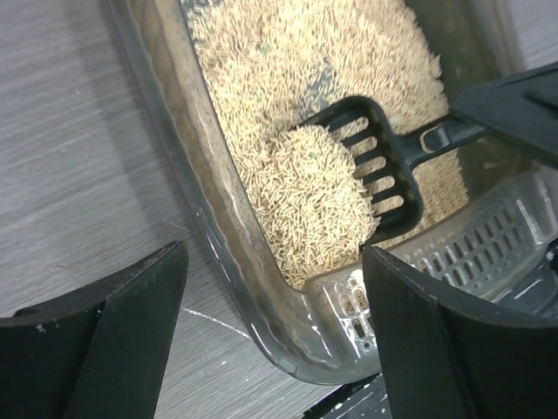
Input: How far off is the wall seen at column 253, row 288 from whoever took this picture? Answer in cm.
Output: 18.2
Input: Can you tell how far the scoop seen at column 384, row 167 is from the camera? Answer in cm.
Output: 23.5
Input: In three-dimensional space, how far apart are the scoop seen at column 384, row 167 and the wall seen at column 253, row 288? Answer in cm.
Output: 12.4
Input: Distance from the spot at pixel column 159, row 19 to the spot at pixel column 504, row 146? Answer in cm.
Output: 26.8
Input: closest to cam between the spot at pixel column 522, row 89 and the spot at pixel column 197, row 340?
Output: spot at pixel column 522, row 89
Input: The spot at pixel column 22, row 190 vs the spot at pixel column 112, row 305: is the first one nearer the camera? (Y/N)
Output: N
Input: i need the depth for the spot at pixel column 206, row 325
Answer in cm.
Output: 25.4
